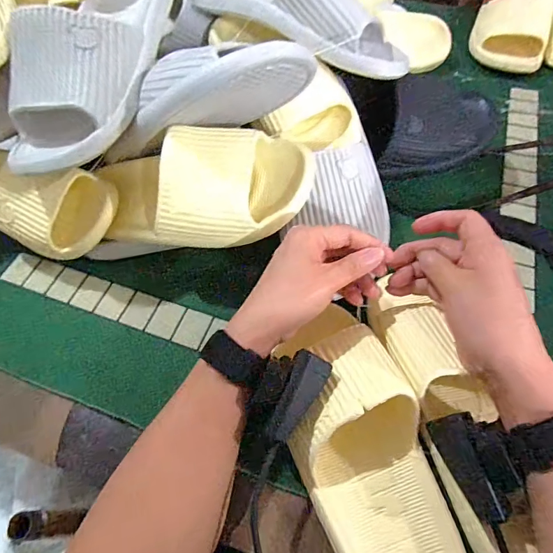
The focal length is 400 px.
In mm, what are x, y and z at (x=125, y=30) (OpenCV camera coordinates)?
(-143, -231, 377)

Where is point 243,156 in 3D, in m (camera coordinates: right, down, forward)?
(-0.030, -0.108, 0.364)

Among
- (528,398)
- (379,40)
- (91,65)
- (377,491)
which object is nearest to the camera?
(528,398)

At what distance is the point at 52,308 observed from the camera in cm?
42.3

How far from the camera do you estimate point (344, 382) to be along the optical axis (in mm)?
317

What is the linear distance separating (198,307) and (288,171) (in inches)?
6.53

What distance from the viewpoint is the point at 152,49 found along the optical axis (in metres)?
0.404

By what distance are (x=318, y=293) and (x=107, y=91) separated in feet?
0.856

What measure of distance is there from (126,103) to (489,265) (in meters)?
0.336

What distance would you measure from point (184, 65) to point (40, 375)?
31.4 cm

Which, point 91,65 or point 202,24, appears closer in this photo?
point 91,65

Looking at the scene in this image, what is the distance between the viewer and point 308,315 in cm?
31.6

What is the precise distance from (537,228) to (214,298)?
0.374 meters

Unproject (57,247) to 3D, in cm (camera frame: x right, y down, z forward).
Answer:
(-22.5, -2.9, 40.8)

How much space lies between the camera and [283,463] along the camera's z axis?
336 millimetres

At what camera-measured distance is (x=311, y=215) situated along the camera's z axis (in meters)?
0.406

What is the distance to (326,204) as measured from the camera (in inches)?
15.96

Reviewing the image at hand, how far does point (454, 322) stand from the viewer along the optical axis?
1.005 feet

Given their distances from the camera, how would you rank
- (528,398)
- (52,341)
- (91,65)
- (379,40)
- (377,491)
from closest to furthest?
(528,398) < (377,491) < (91,65) < (52,341) < (379,40)

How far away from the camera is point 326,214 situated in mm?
406

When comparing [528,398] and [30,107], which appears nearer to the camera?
[528,398]

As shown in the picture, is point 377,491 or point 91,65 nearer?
point 377,491

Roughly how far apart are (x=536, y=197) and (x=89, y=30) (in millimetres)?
518
